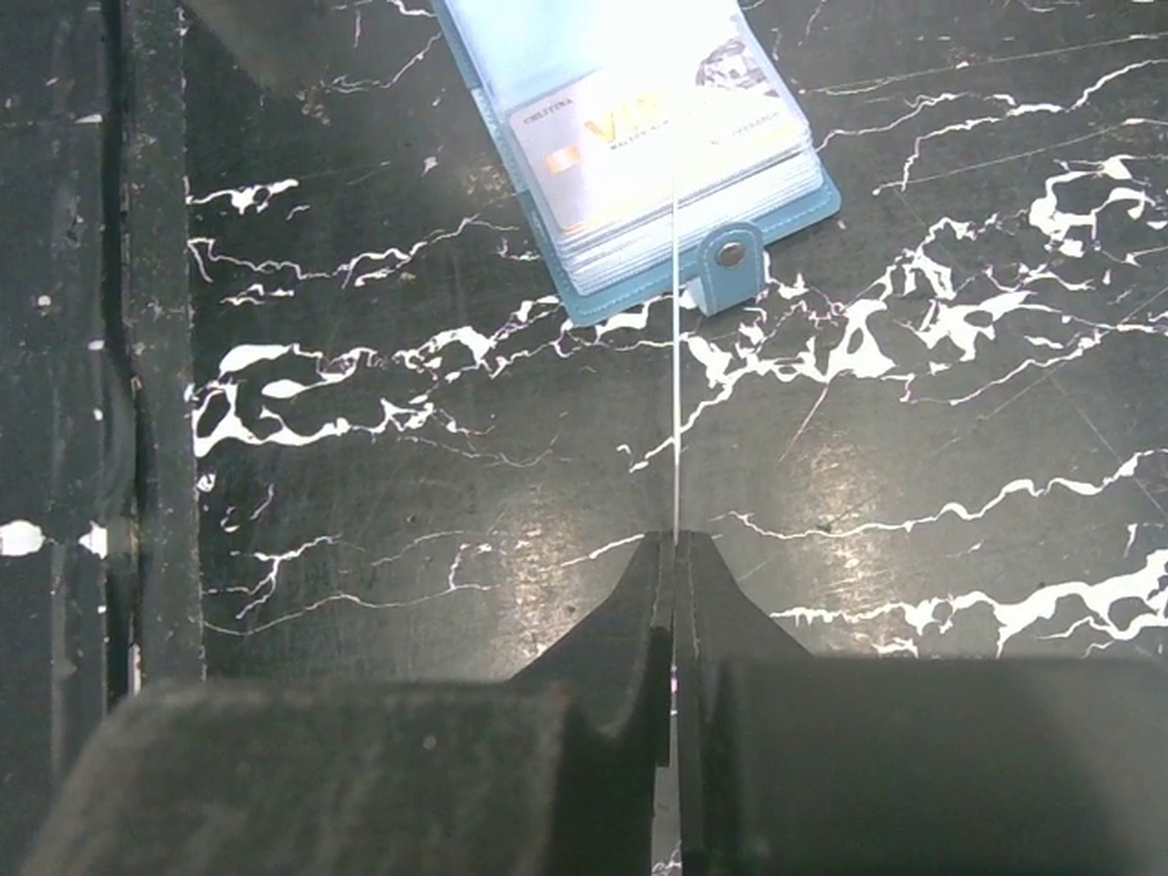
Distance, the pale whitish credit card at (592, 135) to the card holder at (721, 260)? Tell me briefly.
Close to 7.1 centimeters.
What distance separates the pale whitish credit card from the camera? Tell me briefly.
The depth is 27.0 centimeters.
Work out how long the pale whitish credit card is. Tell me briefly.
It's about 8.8 centimeters long.
